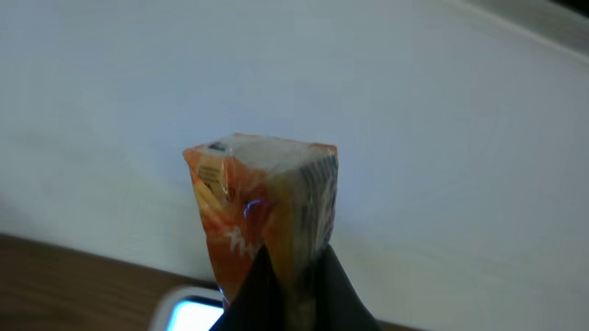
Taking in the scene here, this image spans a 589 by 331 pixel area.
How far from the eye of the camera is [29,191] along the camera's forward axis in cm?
28.3

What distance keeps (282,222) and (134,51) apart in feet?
0.65

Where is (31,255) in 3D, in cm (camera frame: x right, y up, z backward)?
(-28.2, -9.9, -32.0)

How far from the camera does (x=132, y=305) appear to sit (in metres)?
0.31

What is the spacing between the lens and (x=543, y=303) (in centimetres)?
37.3

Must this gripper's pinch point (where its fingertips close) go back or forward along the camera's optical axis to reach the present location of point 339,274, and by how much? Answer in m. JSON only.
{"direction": "back", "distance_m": 0.022}

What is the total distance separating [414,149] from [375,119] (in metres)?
0.05

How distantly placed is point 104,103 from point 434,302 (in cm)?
42.3

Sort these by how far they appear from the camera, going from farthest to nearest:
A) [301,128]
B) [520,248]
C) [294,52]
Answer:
1. [520,248]
2. [301,128]
3. [294,52]

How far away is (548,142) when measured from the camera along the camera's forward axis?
0.850ft

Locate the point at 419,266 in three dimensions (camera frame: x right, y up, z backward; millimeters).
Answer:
(143, -115, -335)

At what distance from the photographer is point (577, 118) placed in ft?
0.82

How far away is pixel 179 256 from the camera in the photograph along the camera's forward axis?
0.33m

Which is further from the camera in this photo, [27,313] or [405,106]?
[27,313]

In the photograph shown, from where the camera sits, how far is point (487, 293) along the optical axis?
36.5cm

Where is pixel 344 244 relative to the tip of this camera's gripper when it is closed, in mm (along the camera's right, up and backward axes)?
(55, -48, -216)

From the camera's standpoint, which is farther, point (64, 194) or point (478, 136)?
point (64, 194)

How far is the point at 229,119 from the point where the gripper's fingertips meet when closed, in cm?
16.8

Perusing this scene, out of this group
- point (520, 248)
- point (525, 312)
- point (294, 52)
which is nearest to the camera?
point (294, 52)

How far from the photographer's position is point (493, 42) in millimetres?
224

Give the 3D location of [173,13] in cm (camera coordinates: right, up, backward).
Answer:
(-8.2, 10.5, -20.6)

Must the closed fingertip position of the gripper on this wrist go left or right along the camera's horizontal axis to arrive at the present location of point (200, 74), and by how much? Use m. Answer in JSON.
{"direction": "left", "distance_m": 0.068}

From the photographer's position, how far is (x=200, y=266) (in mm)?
336

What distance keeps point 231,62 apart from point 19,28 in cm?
14.6

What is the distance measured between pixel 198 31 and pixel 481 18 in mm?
206

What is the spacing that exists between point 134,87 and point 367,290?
0.33 meters

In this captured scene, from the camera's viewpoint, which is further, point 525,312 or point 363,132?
point 525,312
